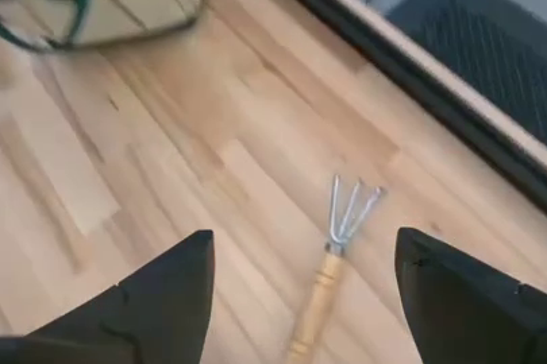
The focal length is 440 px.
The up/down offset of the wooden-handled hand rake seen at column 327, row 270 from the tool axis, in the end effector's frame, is 0.120 metres down.
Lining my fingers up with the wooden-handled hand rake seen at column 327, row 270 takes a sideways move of 0.033 metres to the right.
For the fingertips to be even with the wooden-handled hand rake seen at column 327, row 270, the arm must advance 0.172 metres.
